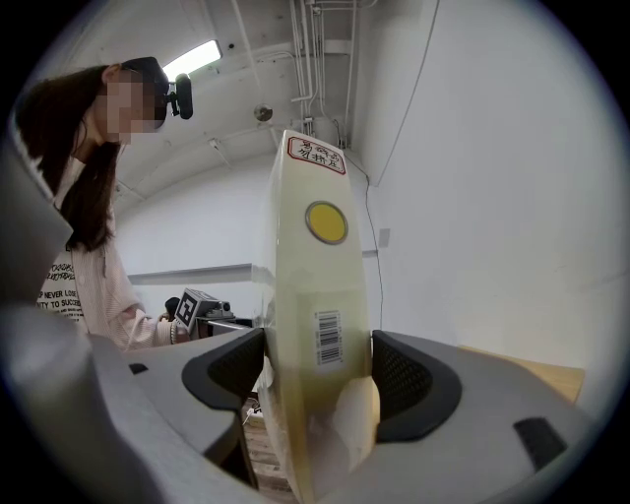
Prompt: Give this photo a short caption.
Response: Gripper holding a pale, labelled package

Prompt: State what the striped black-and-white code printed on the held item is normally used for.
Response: It is scanned to identify a product.

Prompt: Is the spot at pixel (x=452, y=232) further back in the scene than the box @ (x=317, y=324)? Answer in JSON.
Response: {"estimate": true}

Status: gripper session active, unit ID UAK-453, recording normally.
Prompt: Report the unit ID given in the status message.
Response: The unit ID is UAK-453.

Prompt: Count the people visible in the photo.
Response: There is one person visible.

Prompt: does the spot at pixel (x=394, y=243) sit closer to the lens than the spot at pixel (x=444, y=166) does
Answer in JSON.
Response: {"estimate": false}

